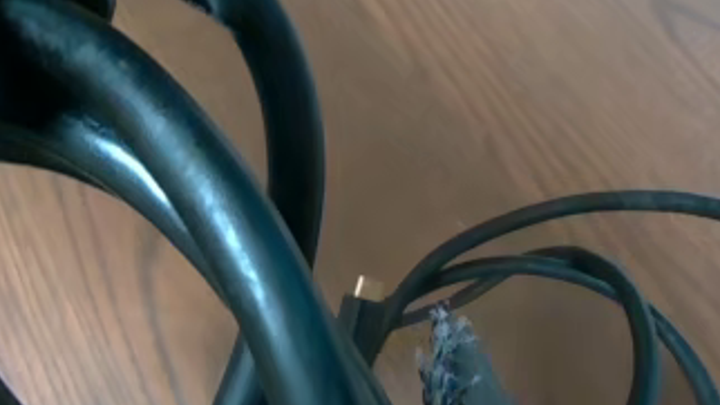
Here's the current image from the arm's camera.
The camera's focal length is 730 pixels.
Operator: Along the viewing direction, how far away is point (139,356)? Give it in inches.
Robot: 16.6 inches.
Operator: In this picture, how far from the camera is point (396,21)? Give it in inches.
Robot: Maybe 23.1 inches.
Operator: Of point (403,21) and point (63,251), which has the smaller depth?
Robot: Point (63,251), by the look of it.
Operator: Find the depth of point (193,52). Give it in inches.
Robot: That's 21.6 inches.
Operator: How long would a straight line from point (403,21) to point (63,251) be? Give it in inches.
Robot: 12.3 inches or so.
Operator: Point (546,164) to point (396,21), how far? Give it in inches.
Robot: About 6.8 inches, straight-line.
Operator: depth of point (546,164)
Give it in inches.
Robot: I'd estimate 20.5 inches.
Operator: What's the camera's distance to point (394,155)? Give it in inches.
Robot: 20.2 inches from the camera.
